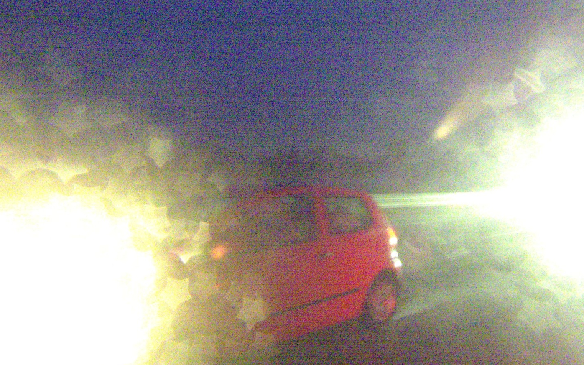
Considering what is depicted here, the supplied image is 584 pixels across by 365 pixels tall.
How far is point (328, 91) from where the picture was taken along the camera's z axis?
2.30 m

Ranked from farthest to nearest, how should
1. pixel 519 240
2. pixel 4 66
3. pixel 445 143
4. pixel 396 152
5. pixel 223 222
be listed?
pixel 519 240 → pixel 4 66 → pixel 223 222 → pixel 396 152 → pixel 445 143

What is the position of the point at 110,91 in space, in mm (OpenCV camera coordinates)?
(-3276, -1578, 6972)

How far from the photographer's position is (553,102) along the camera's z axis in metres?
2.49

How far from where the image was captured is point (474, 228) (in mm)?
13133

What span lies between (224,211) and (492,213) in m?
19.8

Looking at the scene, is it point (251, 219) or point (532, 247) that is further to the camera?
point (532, 247)

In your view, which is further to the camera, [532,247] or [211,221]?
[532,247]

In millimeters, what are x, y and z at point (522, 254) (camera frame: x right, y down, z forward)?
(5014, 1513, 8113)

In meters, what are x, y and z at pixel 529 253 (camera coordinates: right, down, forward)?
(5.29, 1.53, 8.31)

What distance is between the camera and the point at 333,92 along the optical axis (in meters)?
2.14

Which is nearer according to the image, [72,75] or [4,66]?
[4,66]

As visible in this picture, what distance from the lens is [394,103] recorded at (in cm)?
265

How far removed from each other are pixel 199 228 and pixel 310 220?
46.2 inches

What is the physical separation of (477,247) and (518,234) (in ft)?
11.5

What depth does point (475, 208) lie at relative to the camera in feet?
80.9

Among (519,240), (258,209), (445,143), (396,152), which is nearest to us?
(445,143)

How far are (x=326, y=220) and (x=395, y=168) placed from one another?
281 centimetres

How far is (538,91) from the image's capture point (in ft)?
8.64

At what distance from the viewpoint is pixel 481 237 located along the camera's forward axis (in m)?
10.9

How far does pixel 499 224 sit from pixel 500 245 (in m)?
5.69

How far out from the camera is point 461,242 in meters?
9.86

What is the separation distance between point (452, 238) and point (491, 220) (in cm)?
711
